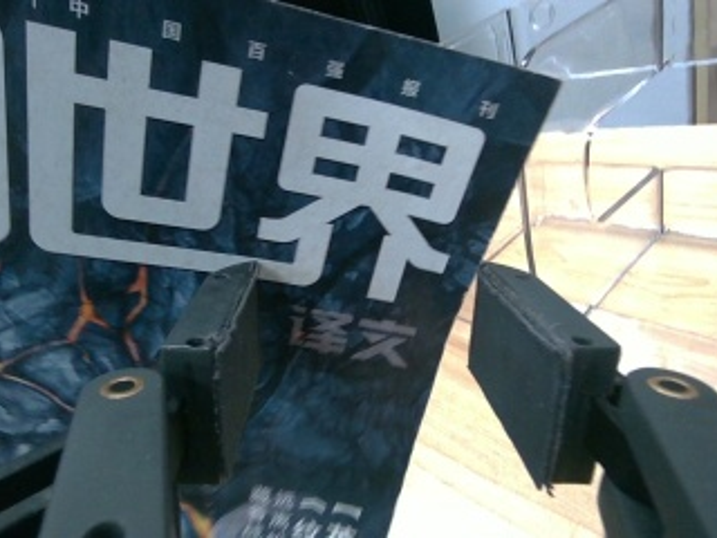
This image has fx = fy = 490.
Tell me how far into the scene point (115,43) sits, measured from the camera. 9.4 centimeters.
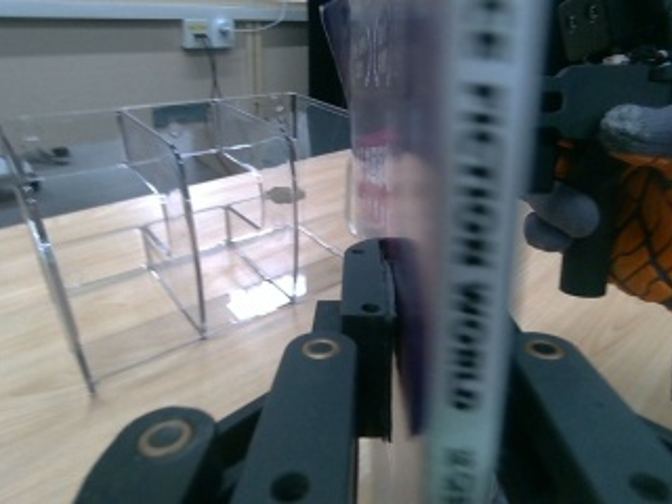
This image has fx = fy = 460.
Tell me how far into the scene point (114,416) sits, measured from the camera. 28.7 centimeters.
